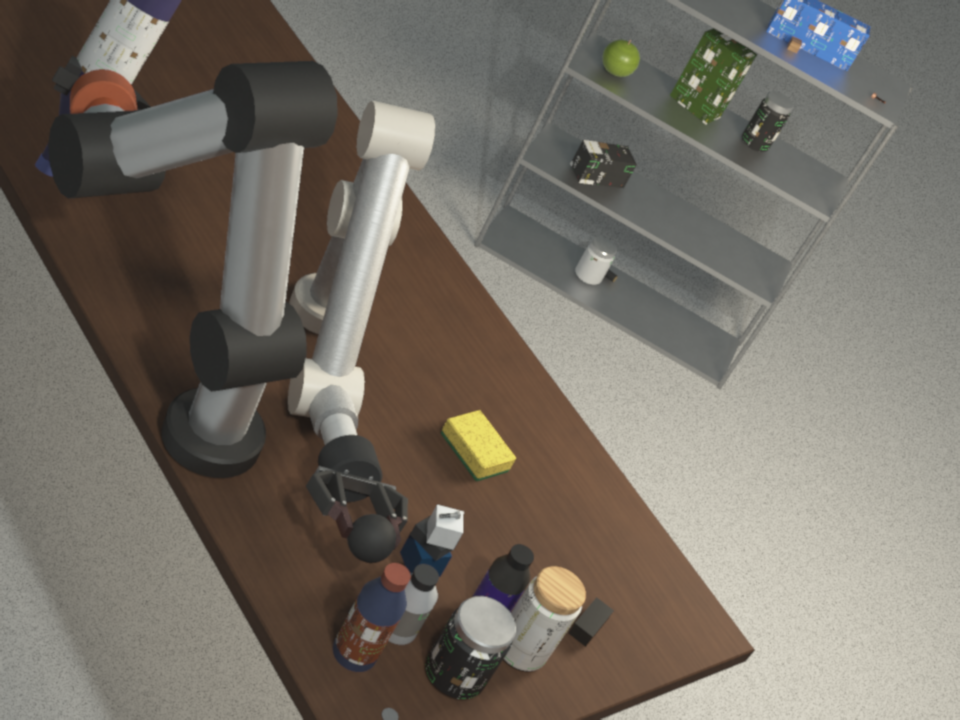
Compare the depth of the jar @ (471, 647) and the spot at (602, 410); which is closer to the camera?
jar @ (471, 647)
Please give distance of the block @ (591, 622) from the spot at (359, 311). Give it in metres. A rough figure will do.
0.5
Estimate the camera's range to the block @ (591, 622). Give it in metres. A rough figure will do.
2.0
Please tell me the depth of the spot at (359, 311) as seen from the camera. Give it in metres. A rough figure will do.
2.1
